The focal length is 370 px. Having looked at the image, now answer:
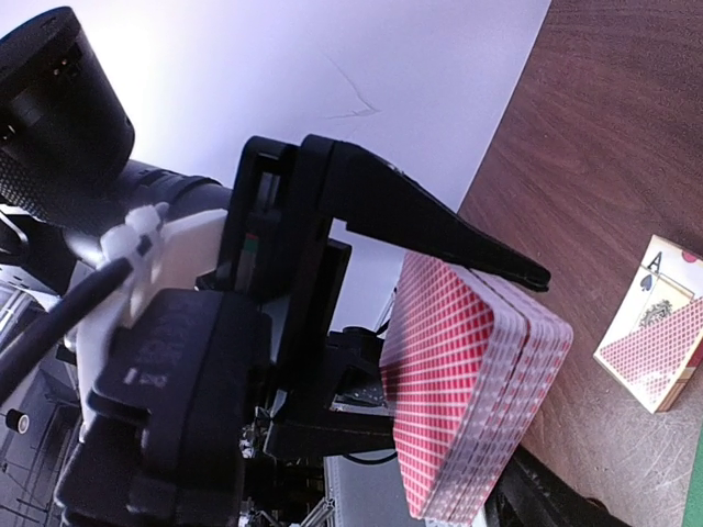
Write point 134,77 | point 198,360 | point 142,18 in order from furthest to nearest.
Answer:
point 134,77 → point 142,18 → point 198,360

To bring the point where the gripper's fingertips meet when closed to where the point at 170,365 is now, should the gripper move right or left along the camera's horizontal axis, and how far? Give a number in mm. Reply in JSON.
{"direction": "left", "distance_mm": 28}

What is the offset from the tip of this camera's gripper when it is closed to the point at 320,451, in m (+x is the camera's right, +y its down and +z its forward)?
(-0.015, 0.012, 0.026)

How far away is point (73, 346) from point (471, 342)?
78 millimetres

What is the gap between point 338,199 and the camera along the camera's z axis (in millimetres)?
99

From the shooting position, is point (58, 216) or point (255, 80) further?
point (255, 80)

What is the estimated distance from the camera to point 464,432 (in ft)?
0.24

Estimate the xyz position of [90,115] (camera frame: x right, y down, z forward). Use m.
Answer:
(-0.086, -0.047, 0.093)

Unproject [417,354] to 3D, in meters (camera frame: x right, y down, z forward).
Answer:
(0.019, 0.030, 0.115)

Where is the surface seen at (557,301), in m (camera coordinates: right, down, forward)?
(0.171, 0.035, 0.287)

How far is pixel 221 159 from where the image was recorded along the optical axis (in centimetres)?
49.5

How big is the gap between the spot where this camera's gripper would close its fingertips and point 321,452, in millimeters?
33

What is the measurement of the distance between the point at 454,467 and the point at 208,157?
516 mm

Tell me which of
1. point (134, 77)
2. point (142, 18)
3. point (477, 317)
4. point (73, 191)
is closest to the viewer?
point (477, 317)

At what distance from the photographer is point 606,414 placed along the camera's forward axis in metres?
0.21

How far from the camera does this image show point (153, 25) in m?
0.37

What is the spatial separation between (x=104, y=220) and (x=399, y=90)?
16.26 inches

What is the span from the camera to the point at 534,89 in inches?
14.12

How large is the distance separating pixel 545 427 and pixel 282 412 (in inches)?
9.66

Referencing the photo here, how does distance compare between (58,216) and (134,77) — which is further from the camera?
(134,77)

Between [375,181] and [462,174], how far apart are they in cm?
44.9

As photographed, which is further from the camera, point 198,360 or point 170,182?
point 170,182

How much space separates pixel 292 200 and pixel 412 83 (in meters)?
0.41

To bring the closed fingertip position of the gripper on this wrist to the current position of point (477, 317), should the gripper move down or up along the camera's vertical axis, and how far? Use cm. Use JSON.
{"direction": "up", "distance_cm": 4.2}

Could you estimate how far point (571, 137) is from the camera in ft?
0.97

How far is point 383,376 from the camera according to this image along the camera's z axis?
0.15 metres

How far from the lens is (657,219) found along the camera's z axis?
0.20 metres
